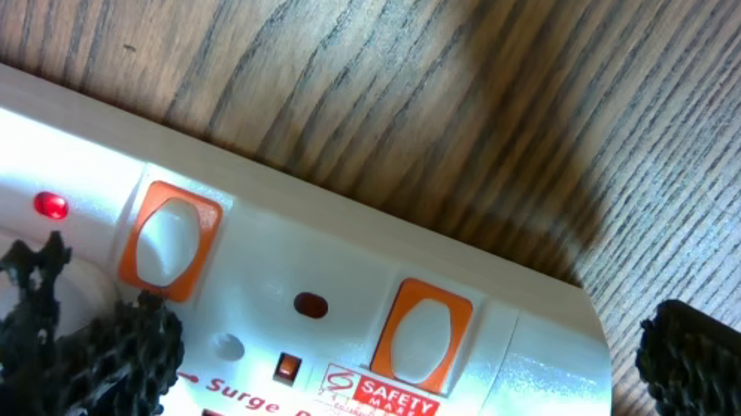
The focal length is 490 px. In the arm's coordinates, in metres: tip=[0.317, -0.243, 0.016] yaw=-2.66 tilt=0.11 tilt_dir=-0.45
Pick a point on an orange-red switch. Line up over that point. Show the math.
Orange-red switch: at (428, 321)
Going straight down, the gripper lands at: (418, 316)
Error right in the picture: about 0.002 m
Error up in the picture: about -0.002 m
Picture right, in the arm's axes = (cos(yaw), sin(yaw)) = (cos(-2.66), sin(-2.66)) = (-0.886, -0.463)
Picture up, in the arm's axes = (-sin(yaw), cos(yaw)) = (0.463, -0.886)
Move = error right * picture right + error up * picture up = 0.002 * (-0.886, -0.463) + (-0.002) * (0.463, -0.886) = (-0.003, 0.001) m
New position = tip + move = (0.317, -0.243) + (-0.003, 0.001) = (0.314, -0.242) m
Length of the move = sqrt((-0.003)^2 + 0.001^2) = 0.003 m
Lined up before moving (within 0.02 m)? 0.003 < 0.02, so yes
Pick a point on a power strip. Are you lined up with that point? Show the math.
Power strip: at (355, 316)
Going straight down, the gripper lands at: (418, 316)
Error right in the picture: about -0.013 m
Error up in the picture: about 0.000 m
Picture right, in the arm's axes = (cos(yaw), sin(yaw)) = (cos(-2.66), sin(-2.66)) = (-0.886, -0.463)
Picture up, in the arm's axes = (-sin(yaw), cos(yaw)) = (0.463, -0.886)
Move = error right * picture right + error up * picture up = -0.013 * (-0.886, -0.463) + 0.000 * (0.463, -0.886) = (0.012, 0.006) m
New position = tip + move = (0.317, -0.243) + (0.012, 0.006) = (0.329, -0.237) m
Length of the move = sqrt(0.012^2 + 0.006^2) = 0.013 m
Lined up (within 0.02 m)? 0.013 < 0.02, so yes
